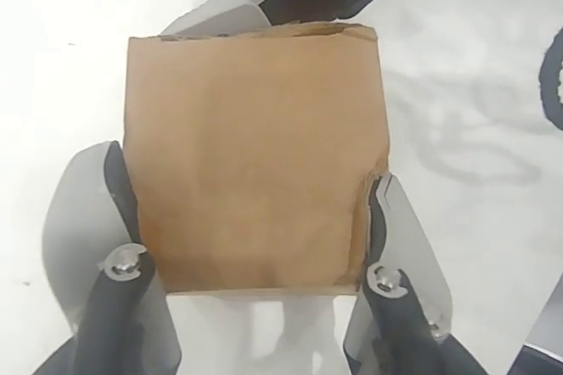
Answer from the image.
Along the camera's viewing axis, the carton located at (254, 142) is 11.7 cm out.
Measured across, the carton located at (254, 142) comes to 7.7 cm.
